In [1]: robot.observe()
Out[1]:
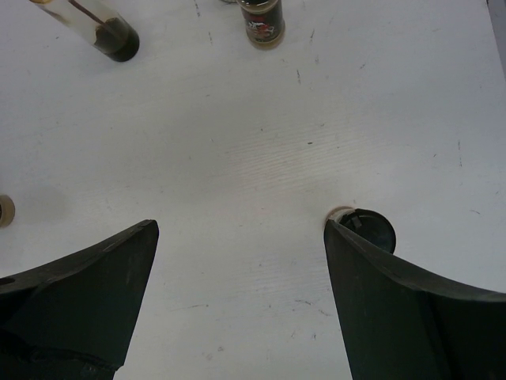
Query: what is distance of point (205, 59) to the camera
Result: around 0.330m
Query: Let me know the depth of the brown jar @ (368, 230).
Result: around 0.209m
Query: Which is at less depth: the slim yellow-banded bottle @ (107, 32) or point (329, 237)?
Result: point (329, 237)
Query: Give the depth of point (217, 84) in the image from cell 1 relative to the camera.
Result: around 0.328m
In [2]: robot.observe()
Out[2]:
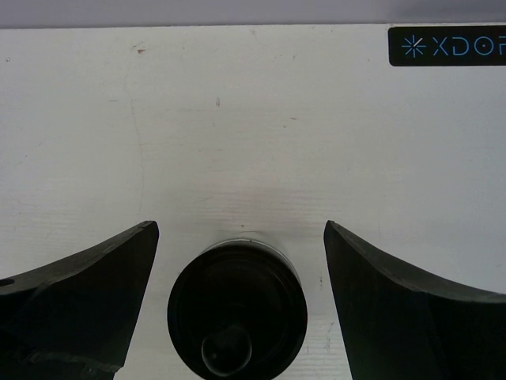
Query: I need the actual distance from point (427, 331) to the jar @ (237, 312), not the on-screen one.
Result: around 0.079m
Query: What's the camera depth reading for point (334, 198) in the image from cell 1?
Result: around 0.312m
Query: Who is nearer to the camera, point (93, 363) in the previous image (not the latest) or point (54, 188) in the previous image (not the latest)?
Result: point (93, 363) in the previous image (not the latest)
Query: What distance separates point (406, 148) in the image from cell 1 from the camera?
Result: around 0.303m
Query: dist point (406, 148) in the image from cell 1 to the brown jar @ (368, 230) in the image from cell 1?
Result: around 0.139m
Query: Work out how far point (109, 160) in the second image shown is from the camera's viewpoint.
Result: around 0.253m
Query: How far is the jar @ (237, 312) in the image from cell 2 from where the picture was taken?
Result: around 0.127m
